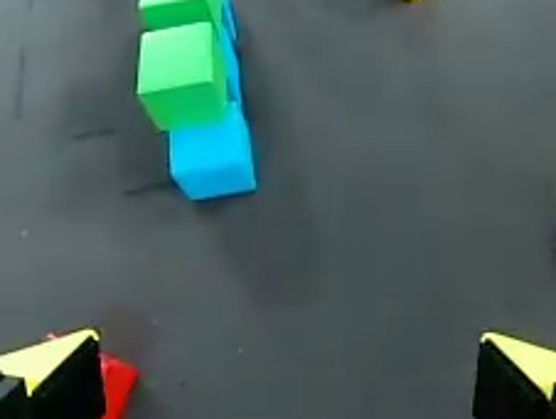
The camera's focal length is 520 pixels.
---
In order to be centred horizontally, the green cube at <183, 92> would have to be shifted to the right.
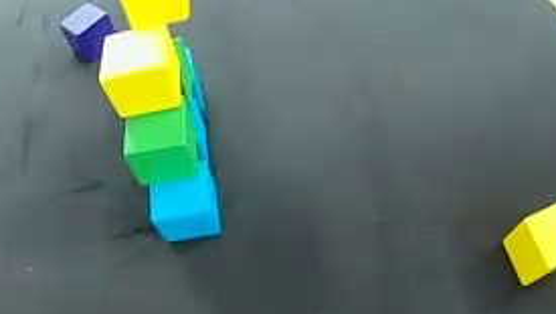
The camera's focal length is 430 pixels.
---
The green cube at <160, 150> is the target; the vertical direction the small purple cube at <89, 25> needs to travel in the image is down.
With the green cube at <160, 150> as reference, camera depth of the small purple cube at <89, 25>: farther.
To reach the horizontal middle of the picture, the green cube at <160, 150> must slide right.
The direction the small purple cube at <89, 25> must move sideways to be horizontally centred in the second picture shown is right.
